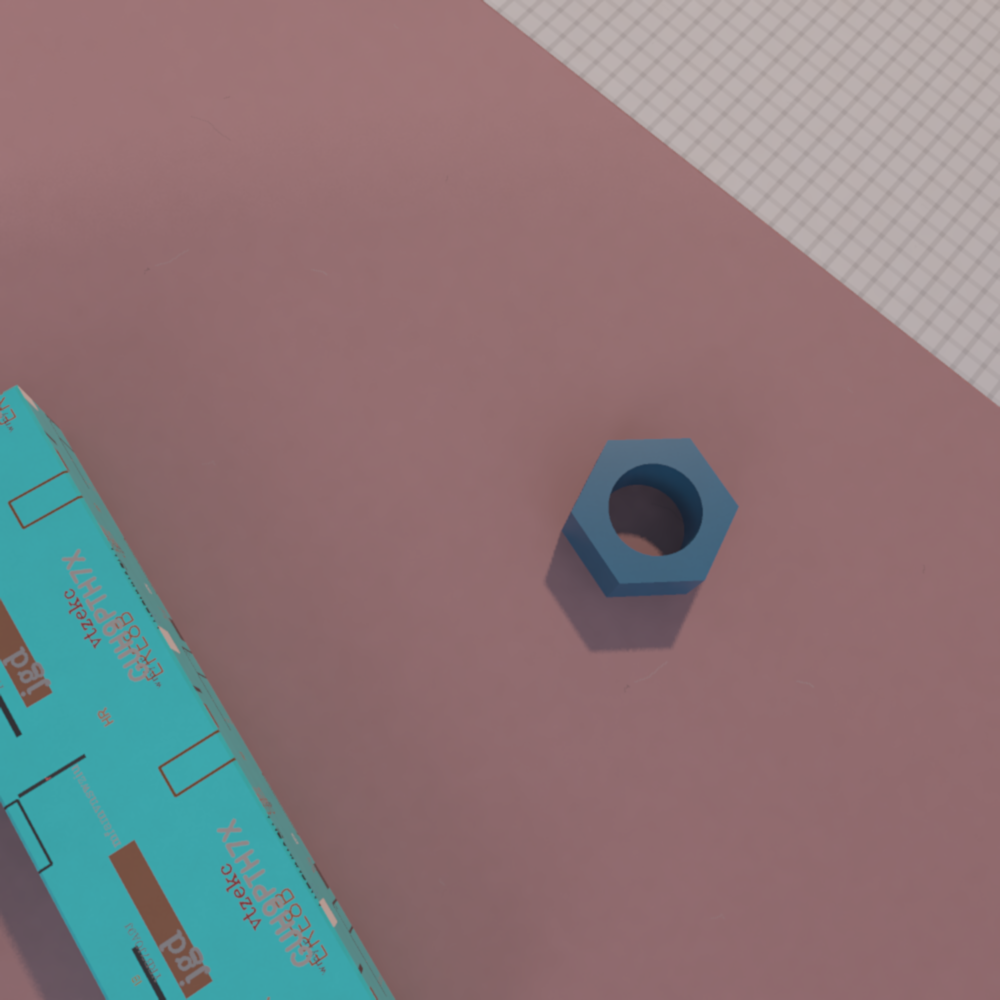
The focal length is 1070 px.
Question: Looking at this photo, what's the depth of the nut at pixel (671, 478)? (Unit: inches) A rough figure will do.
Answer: Depth: 11 inches.

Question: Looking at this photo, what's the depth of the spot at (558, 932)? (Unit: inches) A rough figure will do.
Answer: Depth: 11 inches.

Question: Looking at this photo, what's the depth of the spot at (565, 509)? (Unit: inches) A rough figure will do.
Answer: Depth: 12 inches.

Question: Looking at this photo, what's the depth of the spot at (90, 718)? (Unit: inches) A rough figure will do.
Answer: Depth: 9 inches.

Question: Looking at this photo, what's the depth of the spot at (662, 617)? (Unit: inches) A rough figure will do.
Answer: Depth: 11 inches.

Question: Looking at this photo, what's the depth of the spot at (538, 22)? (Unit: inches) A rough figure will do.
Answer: Depth: 58 inches.

